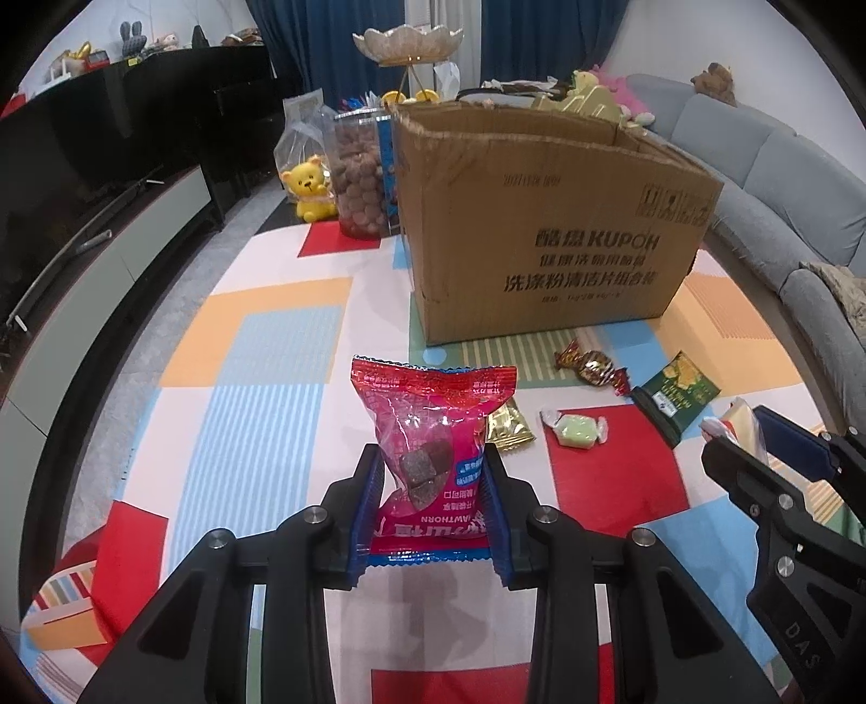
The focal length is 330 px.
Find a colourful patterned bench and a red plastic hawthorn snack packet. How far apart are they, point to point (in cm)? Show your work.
Colourful patterned bench: at (260, 369), depth: about 24.0 cm
Red plastic hawthorn snack packet: at (433, 434), depth: about 9.6 cm
Offset across the image: about 13.6 cm
Depth offset = 24.0 - 9.6 = 14.4 cm
Straight-line distance = sqrt(offset across the image^2 + depth offset^2) = sqrt(13.6^2 + 14.4^2) = 19.8 cm
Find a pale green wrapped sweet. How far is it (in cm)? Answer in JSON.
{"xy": [577, 431], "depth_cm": 18.6}
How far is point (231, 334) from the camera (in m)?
0.267
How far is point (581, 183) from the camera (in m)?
0.150
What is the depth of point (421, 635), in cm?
12.7
